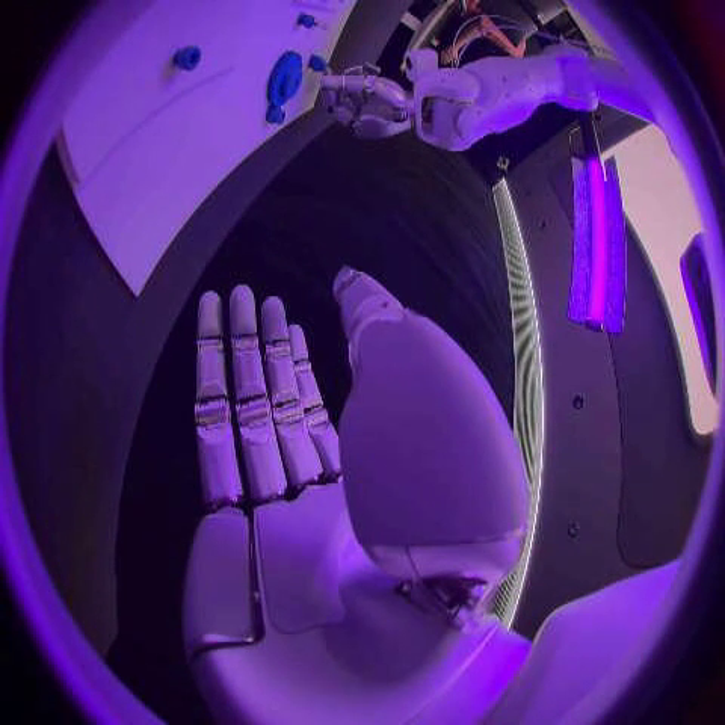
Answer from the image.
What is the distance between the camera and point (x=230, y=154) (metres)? Roughly 0.156 metres from the viewpoint.
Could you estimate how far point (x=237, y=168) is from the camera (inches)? Maybe 7.4 inches.
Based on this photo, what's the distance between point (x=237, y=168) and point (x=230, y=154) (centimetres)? 3.4 centimetres
